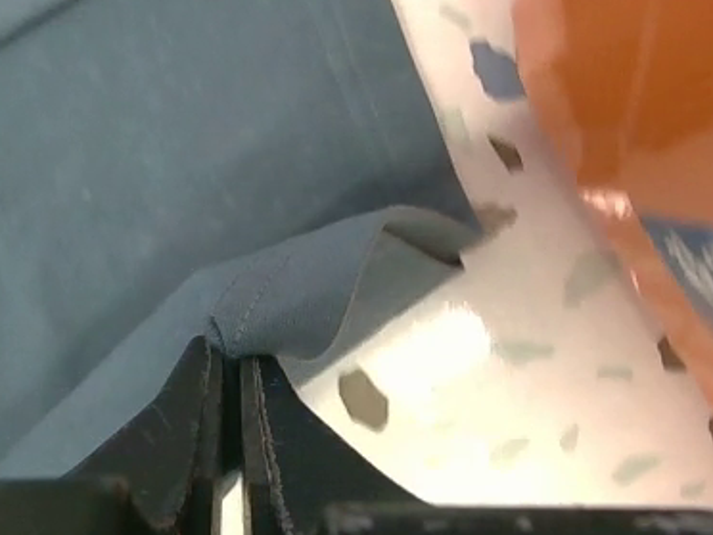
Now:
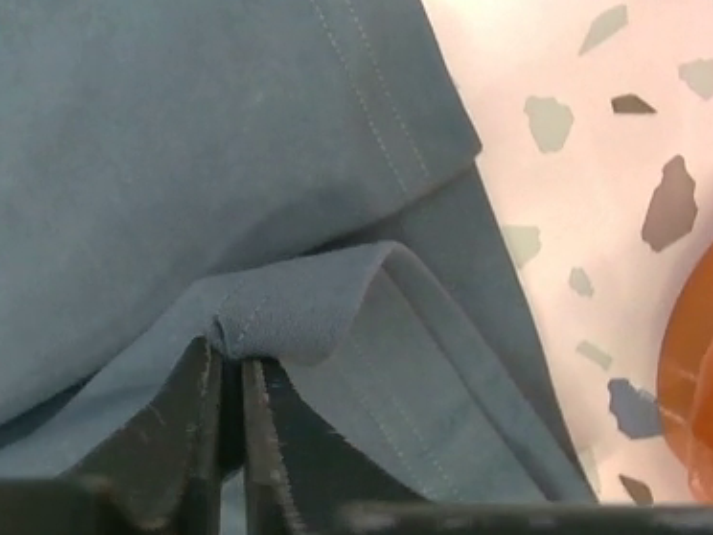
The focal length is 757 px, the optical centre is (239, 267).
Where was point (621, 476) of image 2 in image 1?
[493, 141]
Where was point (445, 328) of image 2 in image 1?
out of view
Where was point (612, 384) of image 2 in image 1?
[475, 48]
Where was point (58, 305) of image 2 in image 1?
out of view
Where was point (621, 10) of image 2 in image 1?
out of view
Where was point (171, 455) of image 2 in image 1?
on the gripper
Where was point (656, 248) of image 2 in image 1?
out of view
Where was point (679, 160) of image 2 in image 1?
out of view
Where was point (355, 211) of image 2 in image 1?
out of view
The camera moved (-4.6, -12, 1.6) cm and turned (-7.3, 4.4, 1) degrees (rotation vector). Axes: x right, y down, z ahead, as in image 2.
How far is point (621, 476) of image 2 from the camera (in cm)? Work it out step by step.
In image 1: (493, 141)
Lens distortion: small
With the camera's turn undone = (493, 141) rotated by (7.3, -4.4, -1) degrees = (433, 39)
Parallax in y = 39 − 476 = -437 px
Pixels from centre = 39 − 267 = -228 px
Depth = (focal length × move down − pixels from centre × move ahead) / parallax = (757 × (-12) − (-228) × 1.6) / (-437) = (-9084 − (-364.8)) / (-437) = -8719.2 / (-437) = 20.0 cm
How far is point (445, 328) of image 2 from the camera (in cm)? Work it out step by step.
In image 1: out of view, so can't triangulate
Depth ≈ 18.3 cm
